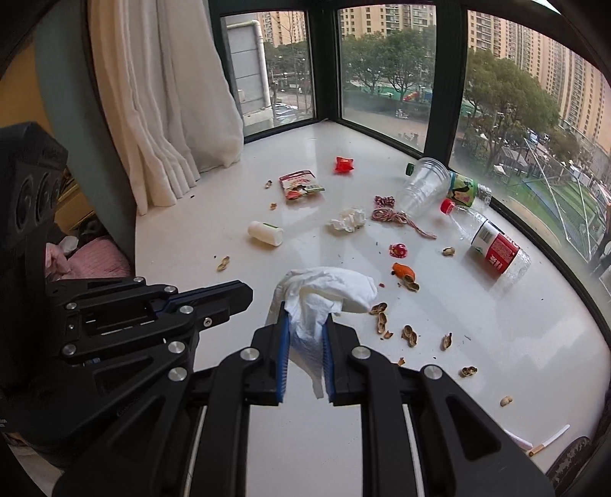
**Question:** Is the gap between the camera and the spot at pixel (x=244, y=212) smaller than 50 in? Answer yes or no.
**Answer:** yes

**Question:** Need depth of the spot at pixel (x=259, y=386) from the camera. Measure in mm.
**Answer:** 66 mm

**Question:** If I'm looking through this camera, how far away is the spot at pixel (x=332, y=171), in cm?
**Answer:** 57.1 cm

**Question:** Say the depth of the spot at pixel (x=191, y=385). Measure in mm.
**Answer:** 62 mm

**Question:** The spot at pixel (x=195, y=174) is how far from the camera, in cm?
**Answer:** 59.6 cm

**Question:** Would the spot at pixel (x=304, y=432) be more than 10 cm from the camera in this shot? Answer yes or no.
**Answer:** yes

